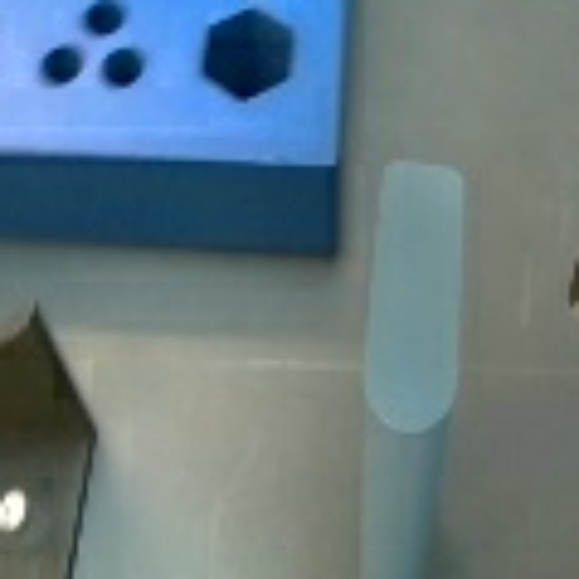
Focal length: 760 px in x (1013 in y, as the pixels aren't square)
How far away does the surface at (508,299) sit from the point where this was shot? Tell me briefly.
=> Somewhere near 0.335 metres.
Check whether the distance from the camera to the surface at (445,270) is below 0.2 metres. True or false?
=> True.
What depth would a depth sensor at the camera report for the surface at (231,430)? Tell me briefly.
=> 0.321 metres, roughly.
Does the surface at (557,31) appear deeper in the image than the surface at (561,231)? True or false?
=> True.
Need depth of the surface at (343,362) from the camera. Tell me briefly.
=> Approximately 0.329 metres.
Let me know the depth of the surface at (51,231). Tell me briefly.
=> Depth: 0.359 metres.
